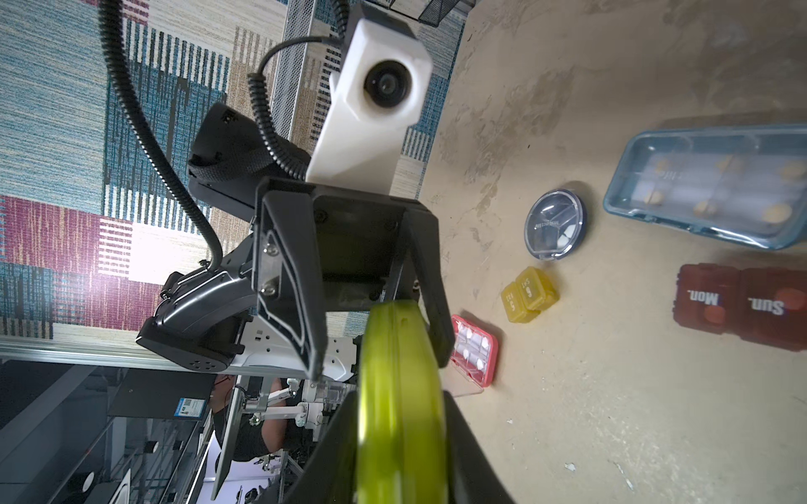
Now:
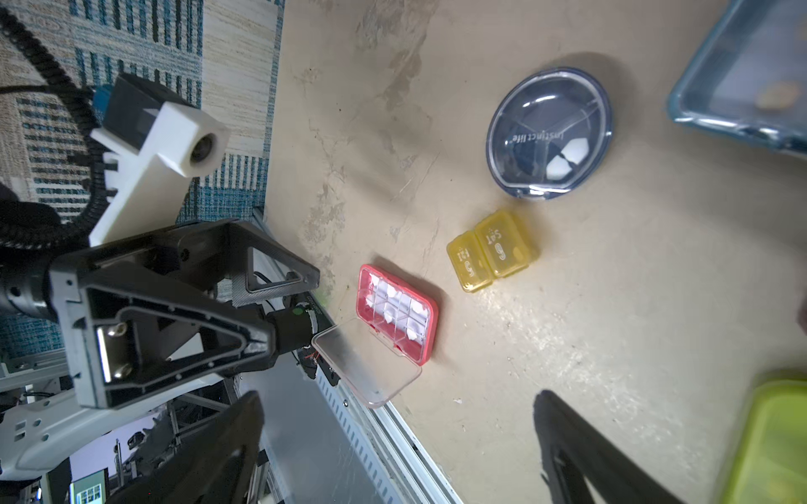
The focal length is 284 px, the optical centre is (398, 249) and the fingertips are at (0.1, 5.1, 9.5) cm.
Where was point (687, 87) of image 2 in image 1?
[610, 194]
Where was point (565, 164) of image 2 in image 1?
[566, 239]
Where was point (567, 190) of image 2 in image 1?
[565, 253]
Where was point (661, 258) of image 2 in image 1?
[623, 293]
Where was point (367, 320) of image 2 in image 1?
[452, 357]
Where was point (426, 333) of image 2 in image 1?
[488, 362]
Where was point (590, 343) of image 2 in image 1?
[591, 357]
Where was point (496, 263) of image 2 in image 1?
[527, 300]
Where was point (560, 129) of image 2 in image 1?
[563, 221]
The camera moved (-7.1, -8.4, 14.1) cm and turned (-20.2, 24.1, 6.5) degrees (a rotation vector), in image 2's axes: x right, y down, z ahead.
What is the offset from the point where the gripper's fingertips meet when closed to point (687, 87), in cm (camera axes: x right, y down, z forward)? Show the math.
In image 1: (610, 194)
Lens distortion: small
Without the rotation = (610, 194) rotated by (20.2, -24.1, -6.5) degrees = (465, 82)
Parallax in x = 465 - 687 = -222 px
Pixels from centre = 465 - 398 = 67 px
Depth = (focal length * move right - pixels from centre * move ahead) / parallax = (284 * (-7.1) - 67 * 14.1) / (-222) = (-2016.4 - 944.7) / (-222) = -2961.1 / (-222) = 13.3 cm
Right of the camera ~ 13.6 cm
Down from the camera ~ -7.1 cm
Offset = (right, down, depth) - fingertips = (13.6, -7.1, 13.3) - (0.1, 5.1, 9.5) = (13.5, -12.2, 3.8) cm
Between the fingers? no
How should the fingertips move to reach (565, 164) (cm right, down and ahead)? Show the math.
In image 1: (566, 239)
Lens distortion: small
Without the rotation = (566, 239) rotated by (20.2, -24.1, -6.5) degrees = (429, 129)
Parallax in x = 429 - 565 = -136 px
Pixels from centre = 429 - 398 = 31 px
Depth = (focal length * move right - pixels from centre * move ahead) / parallax = (284 * (-7.1) - 31 * 14.1) / (-136) = (-2016.4 - 437.1) / (-136) = -2453.5 / (-136) = 18.0 cm
Right of the camera ~ 10.5 cm
Down from the camera ~ -5.0 cm
Offset = (right, down, depth) - fingertips = (10.5, -5.0, 18.0) - (0.1, 5.1, 9.5) = (10.4, -10.1, 8.5) cm
Between the fingers? no
